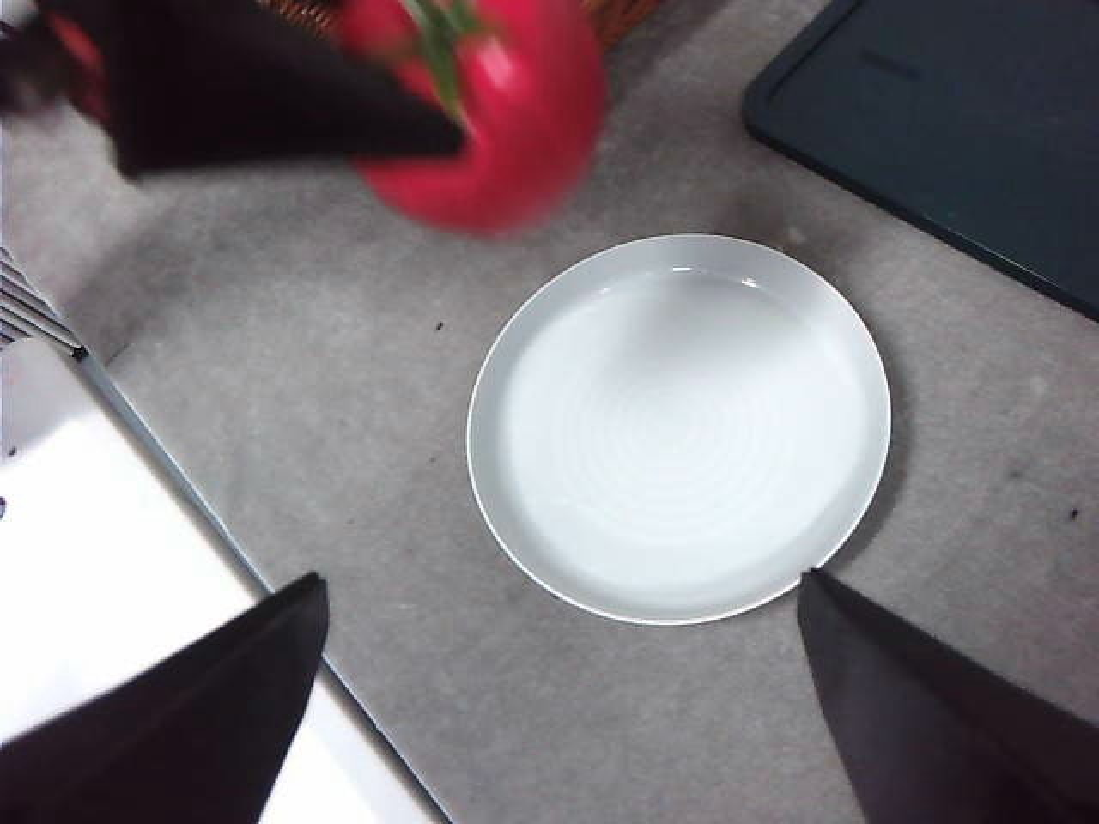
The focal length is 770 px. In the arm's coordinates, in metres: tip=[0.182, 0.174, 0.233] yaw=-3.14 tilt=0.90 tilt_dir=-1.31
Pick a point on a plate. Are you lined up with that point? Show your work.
Plate: at (680, 430)
Spot straight below the gripper: (726, 733)
Gap right in the picture ≈ -0.007 m
Gap up in the picture ≈ 0.126 m
Picture right, in the arm's axes = (cos(yaw), sin(yaw)) = (cos(-3.14), sin(-3.14)) = (-1.000, -0.002)
Picture up, in the arm's axes = (-sin(yaw), cos(yaw)) = (0.002, -1.000)
Move = gap right × picture right + gap up × picture up = -0.007 × (-1.000, -0.002) + 0.126 × (0.002, -1.000) = (0.007, -0.126) m
New position = tip + move = (0.182, 0.174) + (0.007, -0.126) = (0.189, 0.048) m
Distance to move = √(0.007² + (-0.126)²) = 0.126 m
Lined up (within 0.02 m)? 0.126 ≥ 0.02, so no
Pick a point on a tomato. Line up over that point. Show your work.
Tomato: at (497, 105)
Spot straight below the gripper: (726, 733)
Gap right in the picture ≈ -0.019 m
Gap up in the picture ≈ 0.120 m
Picture right, in the arm's axes = (cos(yaw), sin(yaw)) = (cos(-3.14), sin(-3.14)) = (-1.000, -0.002)
Picture up, in the arm's axes = (-sin(yaw), cos(yaw)) = (0.002, -1.000)
Move = gap right × picture right + gap up × picture up = -0.019 × (-1.000, -0.002) + 0.120 × (0.002, -1.000) = (0.019, -0.120) m
New position = tip + move = (0.182, 0.174) + (0.019, -0.120) = (0.201, 0.054) m
Distance to move = √(0.019² + (-0.120)²) = 0.121 m
Already lined up (within 0.02 m)? 0.121 ≥ 0.02, so no
